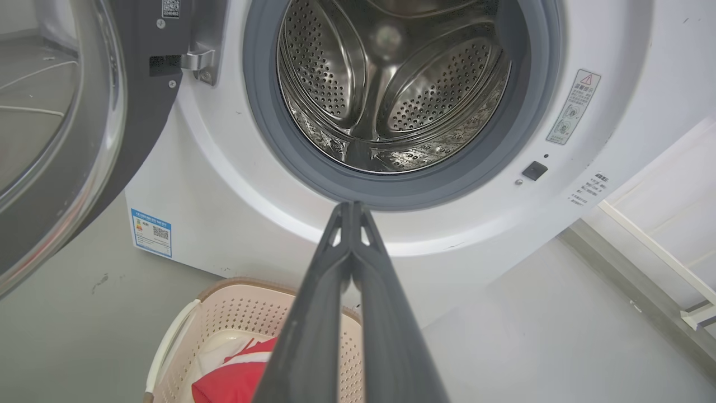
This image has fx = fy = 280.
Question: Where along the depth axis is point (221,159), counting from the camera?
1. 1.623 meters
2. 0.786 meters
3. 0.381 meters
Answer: 3

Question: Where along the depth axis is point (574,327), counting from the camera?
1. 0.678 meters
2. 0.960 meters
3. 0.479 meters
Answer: 2

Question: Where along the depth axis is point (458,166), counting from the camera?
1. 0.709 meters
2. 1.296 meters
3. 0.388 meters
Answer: 3

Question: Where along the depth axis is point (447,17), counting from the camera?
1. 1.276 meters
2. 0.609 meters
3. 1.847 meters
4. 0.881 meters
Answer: 2

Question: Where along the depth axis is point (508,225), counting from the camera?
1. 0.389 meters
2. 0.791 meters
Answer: 1

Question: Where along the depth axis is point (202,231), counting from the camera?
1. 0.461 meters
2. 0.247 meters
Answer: 1

